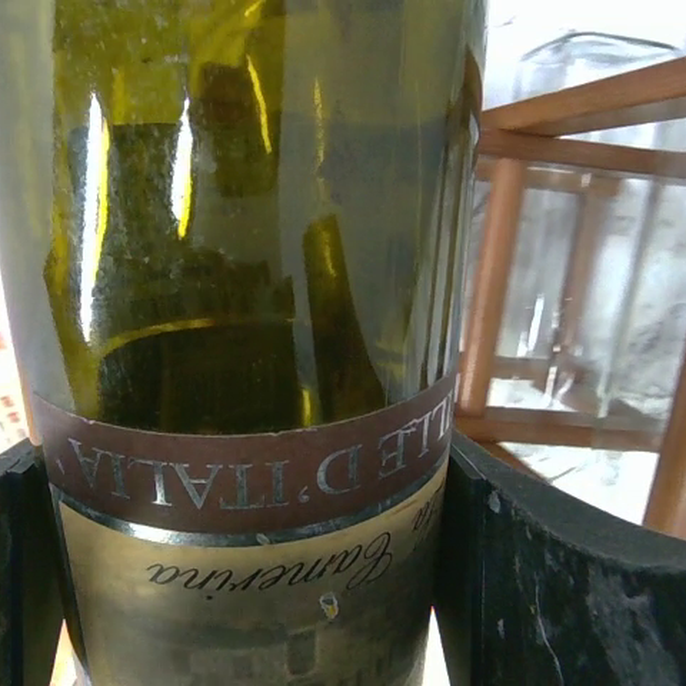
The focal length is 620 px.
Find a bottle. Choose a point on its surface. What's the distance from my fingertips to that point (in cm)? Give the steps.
Where the fingertips would meet: pixel (254, 426), depth ≈ 14.9 cm
Bottle: pixel (229, 142), depth ≈ 6.8 cm
Ahead = object depth - fingertip depth = 6.8 - 14.9 = -8.1 cm
Right of the fingertips ≈ 0.0 cm
Down from the fingertips ≈ -4.1 cm
Total distance = sqrt(ahead^2 + right^2 + down^2) = sqrt((-8.1)^2 + 0.0^2 + (-4.1)^2) = 9.1 cm
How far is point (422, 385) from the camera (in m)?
0.088
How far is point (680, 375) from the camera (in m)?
0.138
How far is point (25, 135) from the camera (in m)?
0.074
